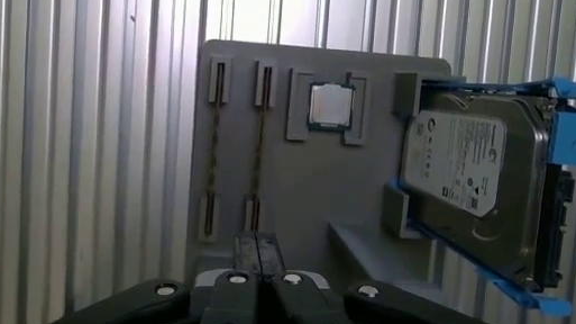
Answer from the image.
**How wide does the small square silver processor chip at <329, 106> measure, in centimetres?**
Around 3.3 centimetres

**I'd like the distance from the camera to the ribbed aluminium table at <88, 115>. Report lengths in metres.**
Around 0.366 metres

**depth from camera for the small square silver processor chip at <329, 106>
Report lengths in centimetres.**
Around 35.2 centimetres

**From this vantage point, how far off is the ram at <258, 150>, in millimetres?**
Around 361 millimetres

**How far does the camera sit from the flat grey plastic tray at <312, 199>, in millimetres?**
Around 368 millimetres

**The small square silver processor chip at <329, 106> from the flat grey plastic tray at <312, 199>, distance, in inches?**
Around 3.1 inches

